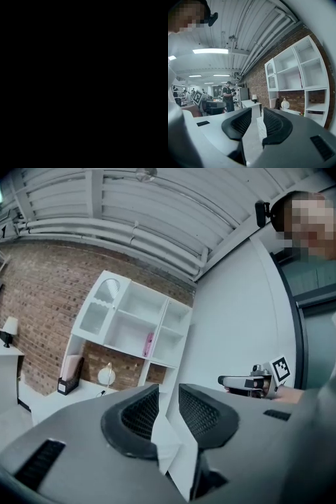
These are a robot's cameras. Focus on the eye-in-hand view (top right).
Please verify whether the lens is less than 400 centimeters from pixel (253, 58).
Yes.
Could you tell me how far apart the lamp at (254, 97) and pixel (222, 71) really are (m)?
approx 2.912 meters
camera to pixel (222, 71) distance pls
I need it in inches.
Around 127.1 inches.
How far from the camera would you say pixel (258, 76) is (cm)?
Around 207.4 centimeters.
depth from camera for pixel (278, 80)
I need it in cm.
81.3 centimeters from the camera.
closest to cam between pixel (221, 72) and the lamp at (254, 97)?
The lamp at (254, 97), by the look of it.
